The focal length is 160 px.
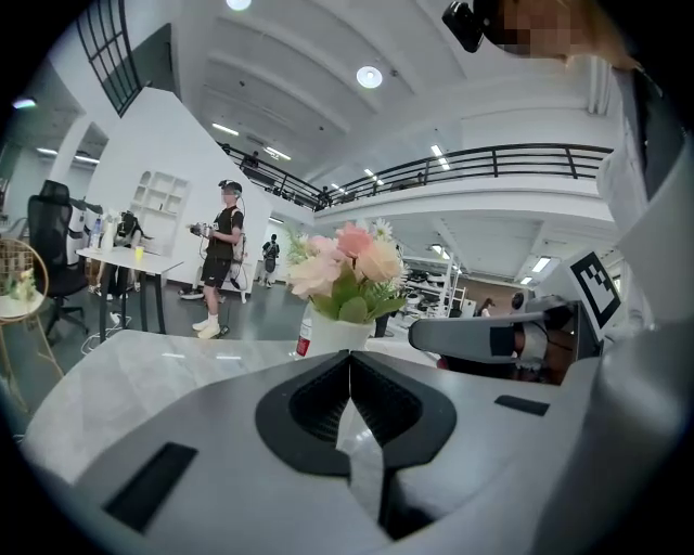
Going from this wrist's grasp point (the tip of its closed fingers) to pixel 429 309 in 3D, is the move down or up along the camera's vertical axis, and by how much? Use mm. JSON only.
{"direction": "down", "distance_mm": 534}

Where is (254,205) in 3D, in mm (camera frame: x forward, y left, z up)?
(2946, 1933, 1389)

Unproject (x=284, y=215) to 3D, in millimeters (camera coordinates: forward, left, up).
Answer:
(4922, 2067, 1872)

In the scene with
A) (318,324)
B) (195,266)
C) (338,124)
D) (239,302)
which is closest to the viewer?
(318,324)

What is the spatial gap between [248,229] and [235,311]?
163.5cm

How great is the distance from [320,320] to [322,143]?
7839 millimetres

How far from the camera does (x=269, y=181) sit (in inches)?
178.87

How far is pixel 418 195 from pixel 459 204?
0.753 meters

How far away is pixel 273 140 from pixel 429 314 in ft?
28.143

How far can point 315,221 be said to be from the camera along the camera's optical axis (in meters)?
5.381

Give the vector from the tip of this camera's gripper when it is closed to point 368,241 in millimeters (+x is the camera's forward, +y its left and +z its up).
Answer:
(31, -9, 81)

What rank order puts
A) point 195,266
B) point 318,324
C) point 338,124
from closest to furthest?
point 318,324
point 195,266
point 338,124

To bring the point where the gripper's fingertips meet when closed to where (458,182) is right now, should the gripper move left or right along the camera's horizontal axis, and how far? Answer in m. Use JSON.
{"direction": "right", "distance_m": 1.764}

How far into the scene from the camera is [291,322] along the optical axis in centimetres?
286.7

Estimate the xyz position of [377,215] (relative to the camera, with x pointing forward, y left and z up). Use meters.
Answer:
(3.369, -0.620, 1.244)

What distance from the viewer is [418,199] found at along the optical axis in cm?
275.4

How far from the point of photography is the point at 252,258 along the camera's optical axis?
3.040 m

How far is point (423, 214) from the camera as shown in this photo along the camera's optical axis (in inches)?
107.02

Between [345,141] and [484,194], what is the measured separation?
5.793 m

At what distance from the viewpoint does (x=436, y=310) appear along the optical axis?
2372 mm

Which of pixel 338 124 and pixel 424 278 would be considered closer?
pixel 424 278

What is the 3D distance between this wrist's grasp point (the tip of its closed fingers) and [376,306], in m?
0.060

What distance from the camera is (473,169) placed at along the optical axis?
2.276m

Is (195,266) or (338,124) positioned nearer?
(195,266)

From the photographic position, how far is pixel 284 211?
4878 mm

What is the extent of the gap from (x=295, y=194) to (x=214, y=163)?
3.279 m

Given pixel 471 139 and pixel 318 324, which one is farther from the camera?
pixel 471 139
